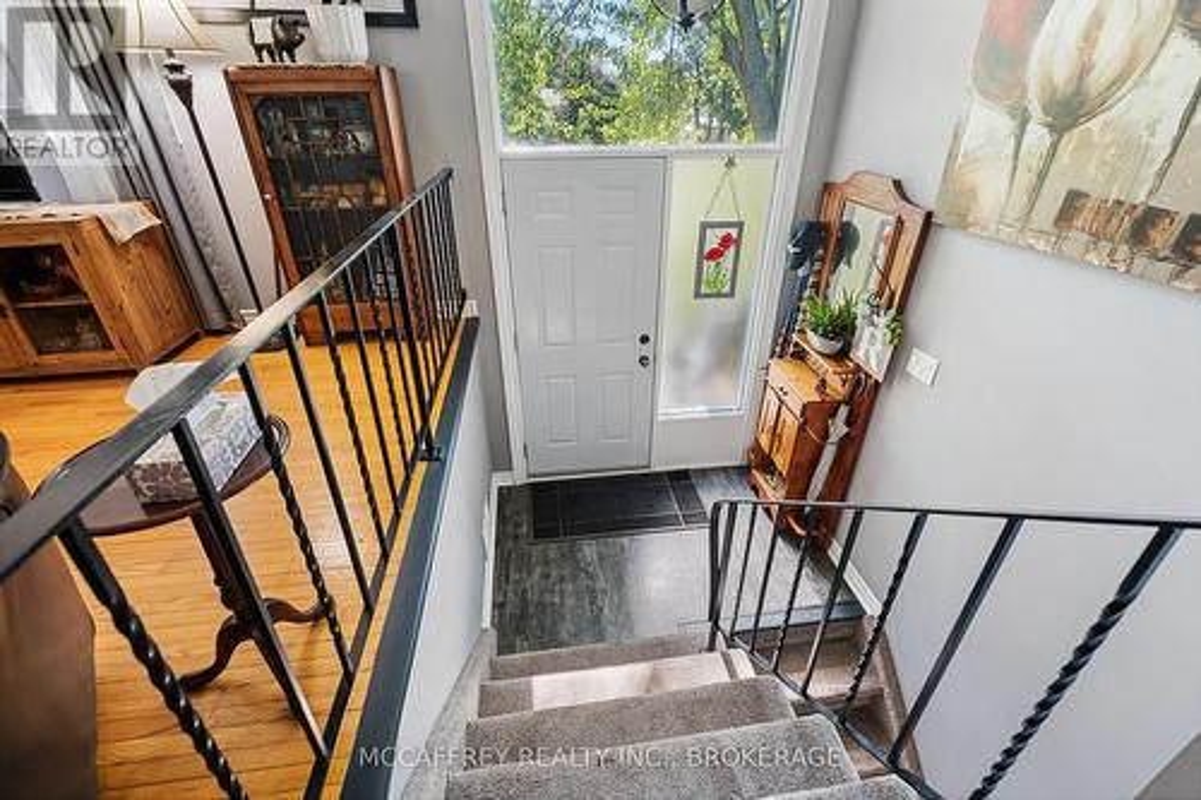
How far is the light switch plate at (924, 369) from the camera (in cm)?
224.6
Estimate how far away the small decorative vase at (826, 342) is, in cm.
270.1
